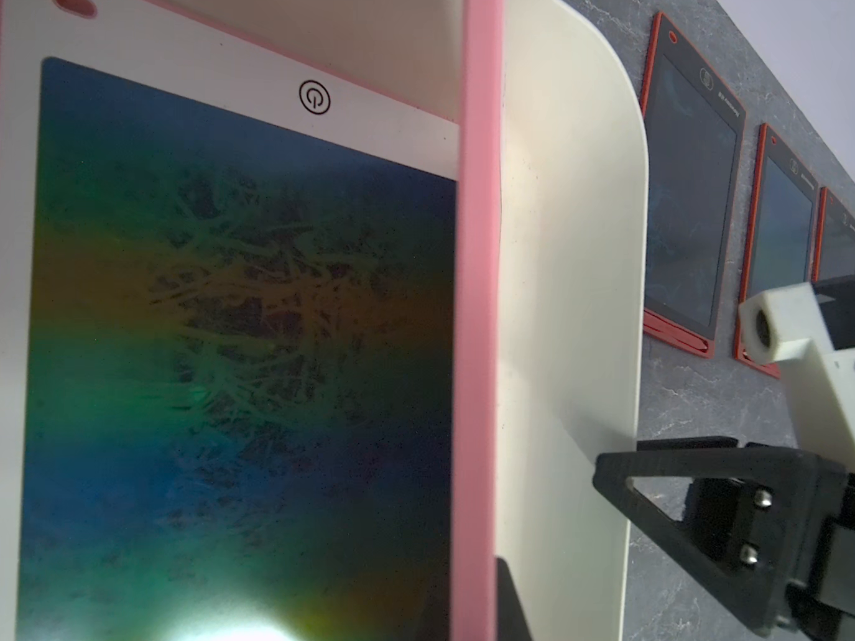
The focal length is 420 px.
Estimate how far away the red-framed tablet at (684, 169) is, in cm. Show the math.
Actual size ≈ 22.6 cm
Edge pixels: (661, 340), (700, 55)
Size in the image = √((700 − 661)² + (340 − 55)²) = 288 px
Distance from the camera = focal length × actual size ÷ size in the image = 420 × 22.6 ÷ 288 = 33.0 cm
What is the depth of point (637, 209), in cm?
18.6
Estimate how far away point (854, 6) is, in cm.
36.9
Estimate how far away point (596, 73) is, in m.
0.17
